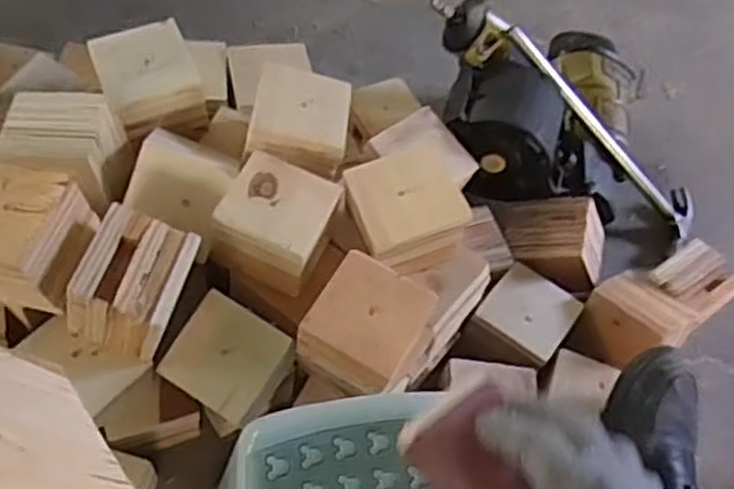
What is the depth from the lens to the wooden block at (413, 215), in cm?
72.1
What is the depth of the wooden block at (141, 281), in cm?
66.1
